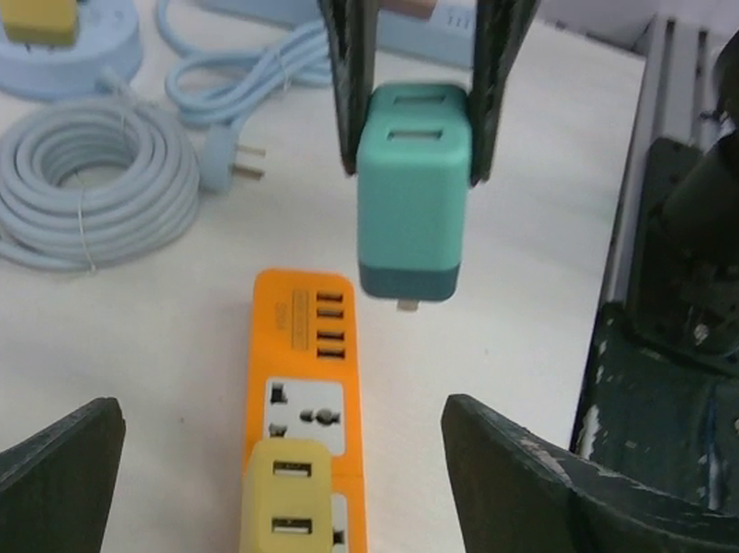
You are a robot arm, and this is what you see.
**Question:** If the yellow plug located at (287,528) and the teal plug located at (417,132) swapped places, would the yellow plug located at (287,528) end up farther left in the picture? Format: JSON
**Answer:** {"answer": "no"}

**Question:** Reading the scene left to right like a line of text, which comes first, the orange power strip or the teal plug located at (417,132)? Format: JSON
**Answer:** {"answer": "the orange power strip"}

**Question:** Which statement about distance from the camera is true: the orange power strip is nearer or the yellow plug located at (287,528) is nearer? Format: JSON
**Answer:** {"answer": "the yellow plug is nearer"}

